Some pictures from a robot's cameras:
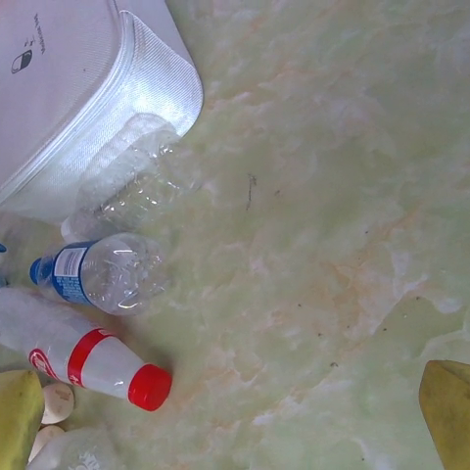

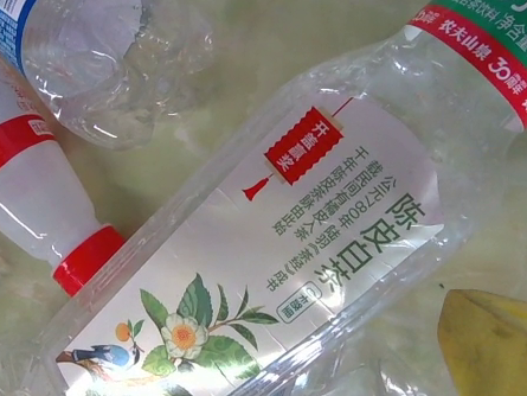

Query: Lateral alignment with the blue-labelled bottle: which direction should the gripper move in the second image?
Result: left
